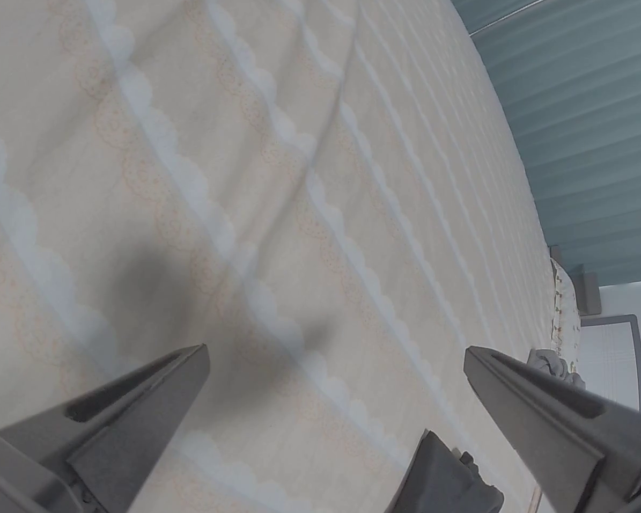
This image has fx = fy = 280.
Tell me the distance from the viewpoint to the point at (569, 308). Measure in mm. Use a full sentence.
From the viewpoint of this photo, the point at (569, 308) is 992 mm away.

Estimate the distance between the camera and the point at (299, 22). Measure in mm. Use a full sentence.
The distance between the lens and the point at (299, 22) is 180 mm.

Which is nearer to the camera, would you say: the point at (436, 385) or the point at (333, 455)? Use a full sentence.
The nearer to the camera, of the point at (436, 385) and the point at (333, 455), is the point at (333, 455).

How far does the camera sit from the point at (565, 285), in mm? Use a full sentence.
Seen from the camera, the point at (565, 285) lies at a depth of 1084 mm.

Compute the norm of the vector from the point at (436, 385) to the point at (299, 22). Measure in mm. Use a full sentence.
The vector from the point at (436, 385) to the point at (299, 22) has a length of 365 mm.

